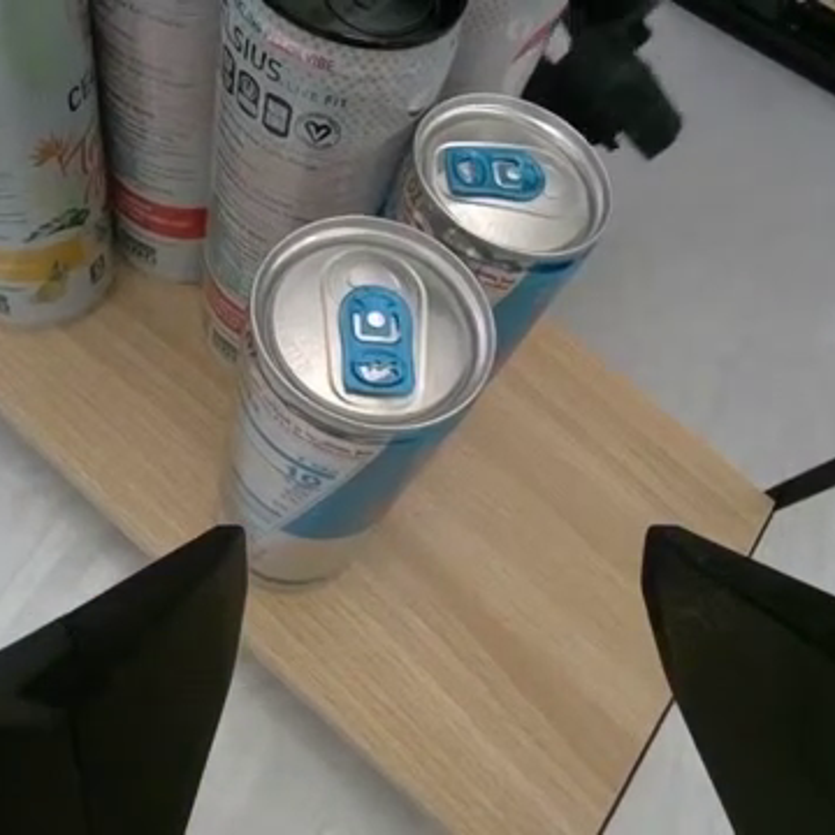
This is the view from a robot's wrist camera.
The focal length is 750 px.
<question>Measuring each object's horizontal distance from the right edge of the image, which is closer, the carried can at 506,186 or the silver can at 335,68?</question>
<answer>The carried can.</answer>
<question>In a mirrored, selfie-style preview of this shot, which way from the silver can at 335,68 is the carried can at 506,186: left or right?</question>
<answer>Left.</answer>
